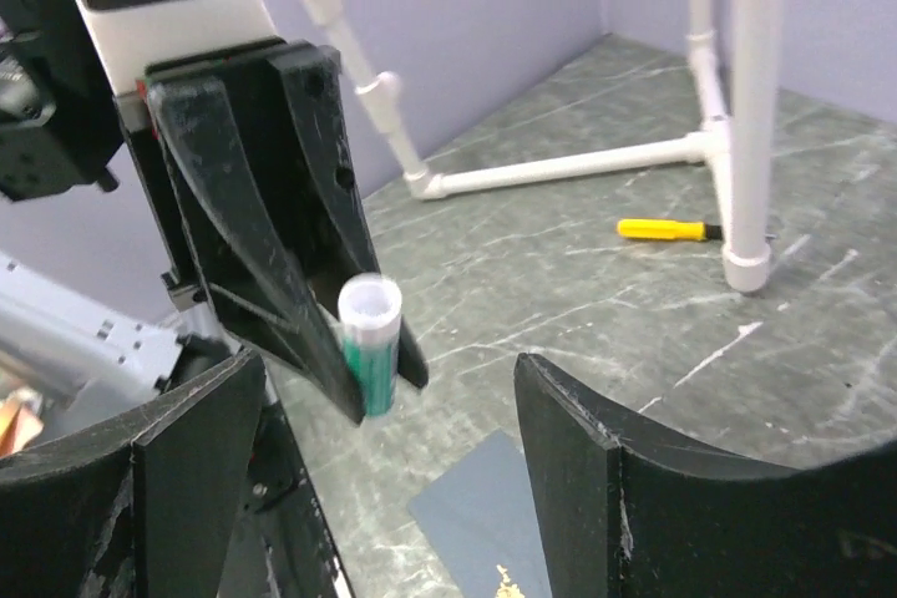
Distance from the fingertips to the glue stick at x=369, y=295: thirty-two millimetres.
